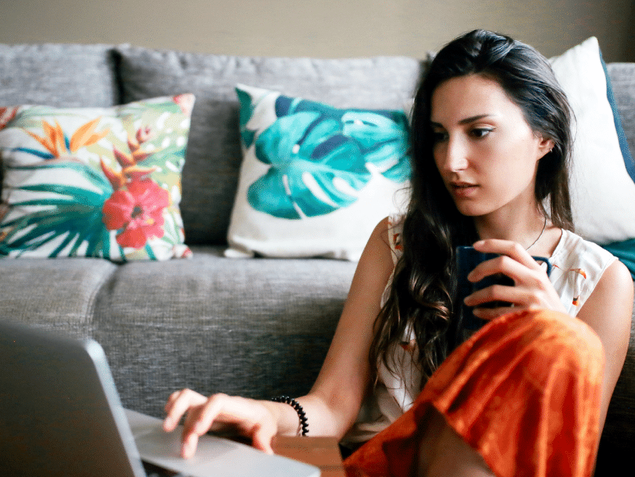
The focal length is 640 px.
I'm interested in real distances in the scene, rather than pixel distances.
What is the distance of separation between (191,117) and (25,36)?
3.15 ft

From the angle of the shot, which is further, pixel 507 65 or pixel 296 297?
pixel 296 297

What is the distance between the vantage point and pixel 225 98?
1.87 meters

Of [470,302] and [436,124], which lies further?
[436,124]

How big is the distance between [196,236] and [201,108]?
1.22 ft

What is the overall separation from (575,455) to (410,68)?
1.53 m

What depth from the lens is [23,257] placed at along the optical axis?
62.6 inches

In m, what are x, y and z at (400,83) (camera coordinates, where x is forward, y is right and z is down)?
(1.94, 0.25, -0.47)

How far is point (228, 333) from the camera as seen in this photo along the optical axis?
47.6 inches

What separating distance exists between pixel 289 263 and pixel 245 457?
1003 mm

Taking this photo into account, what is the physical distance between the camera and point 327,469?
0.61m

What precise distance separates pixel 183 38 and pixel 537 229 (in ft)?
5.66

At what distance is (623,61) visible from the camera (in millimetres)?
2570

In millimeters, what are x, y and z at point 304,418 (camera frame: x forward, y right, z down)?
(874, -17, 246)

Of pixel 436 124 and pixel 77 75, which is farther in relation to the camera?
pixel 77 75

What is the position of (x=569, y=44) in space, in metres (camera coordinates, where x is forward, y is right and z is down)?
(2.54, 1.00, -0.77)

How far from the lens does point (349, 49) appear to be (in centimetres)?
248

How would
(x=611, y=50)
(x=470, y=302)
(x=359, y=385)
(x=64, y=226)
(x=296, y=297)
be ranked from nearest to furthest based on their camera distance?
(x=470, y=302) < (x=359, y=385) < (x=296, y=297) < (x=64, y=226) < (x=611, y=50)

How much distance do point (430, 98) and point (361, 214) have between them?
571 millimetres

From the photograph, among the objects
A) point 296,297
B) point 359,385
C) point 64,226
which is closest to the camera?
point 359,385

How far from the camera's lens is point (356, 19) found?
246 cm

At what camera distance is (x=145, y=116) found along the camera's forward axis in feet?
5.69

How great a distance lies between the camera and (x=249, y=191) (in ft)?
5.53
